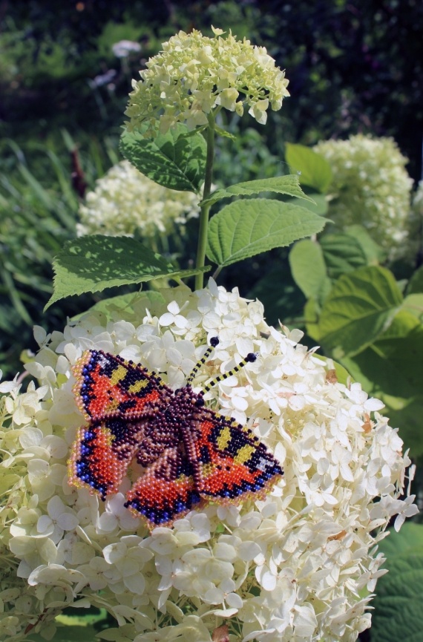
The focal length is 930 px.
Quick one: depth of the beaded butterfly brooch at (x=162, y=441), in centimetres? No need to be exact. about 39 centimetres
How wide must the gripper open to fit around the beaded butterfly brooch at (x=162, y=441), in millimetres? about 88 millimetres
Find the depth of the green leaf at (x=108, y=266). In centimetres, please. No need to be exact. about 44 centimetres
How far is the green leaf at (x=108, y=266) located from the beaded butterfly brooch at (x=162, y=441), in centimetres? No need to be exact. about 10 centimetres
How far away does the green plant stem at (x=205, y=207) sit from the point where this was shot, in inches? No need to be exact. about 18 inches
